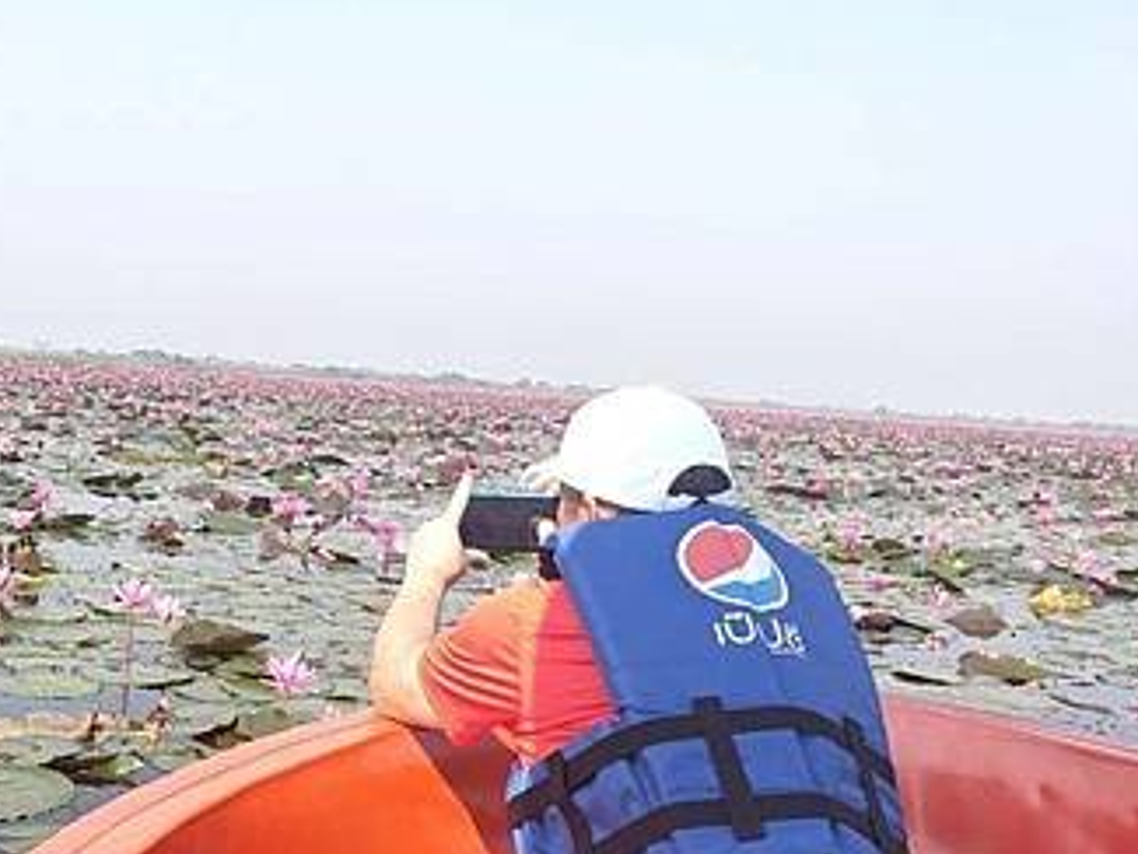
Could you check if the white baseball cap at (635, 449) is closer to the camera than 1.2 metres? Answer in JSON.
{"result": false}

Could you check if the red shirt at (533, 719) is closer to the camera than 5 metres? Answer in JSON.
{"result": true}

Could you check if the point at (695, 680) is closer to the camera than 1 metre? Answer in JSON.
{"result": false}

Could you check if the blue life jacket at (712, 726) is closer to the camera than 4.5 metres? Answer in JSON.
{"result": true}

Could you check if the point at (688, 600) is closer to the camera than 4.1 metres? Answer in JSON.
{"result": true}

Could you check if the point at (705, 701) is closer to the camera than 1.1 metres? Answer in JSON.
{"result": false}

